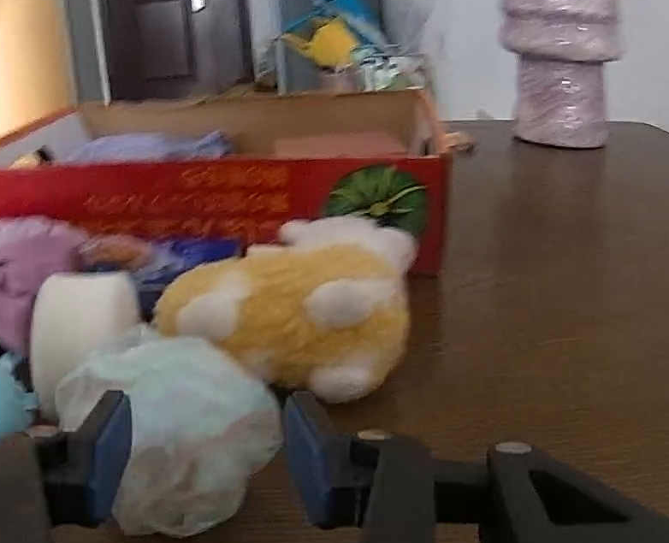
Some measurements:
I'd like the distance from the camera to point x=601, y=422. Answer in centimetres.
Close to 24.0 cm.
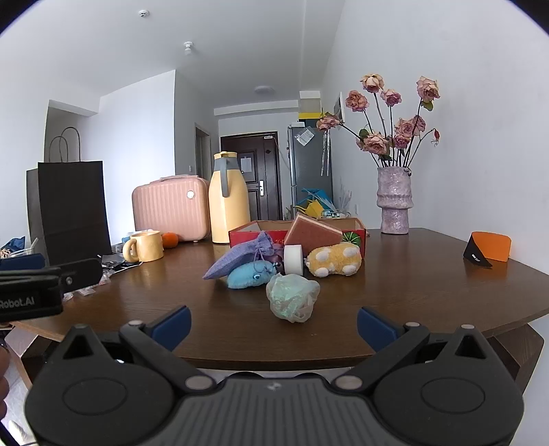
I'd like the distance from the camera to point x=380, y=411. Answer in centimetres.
Close to 4.7 cm.
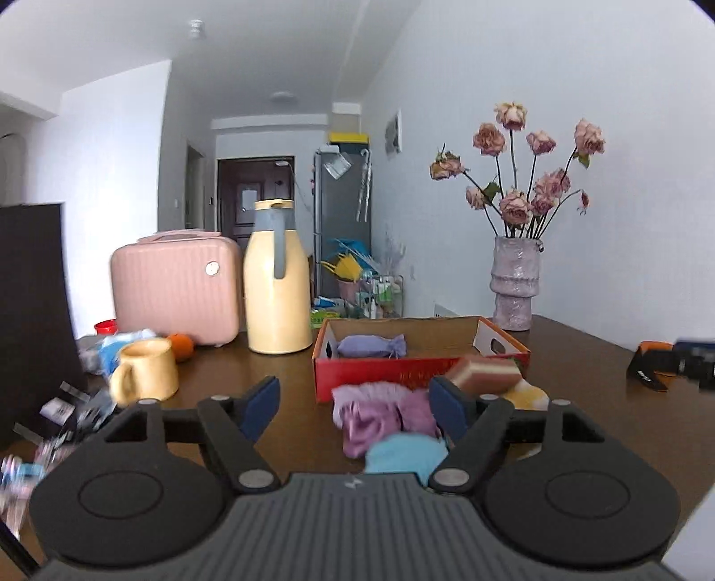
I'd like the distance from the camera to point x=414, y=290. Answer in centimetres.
Close to 219.3 cm.
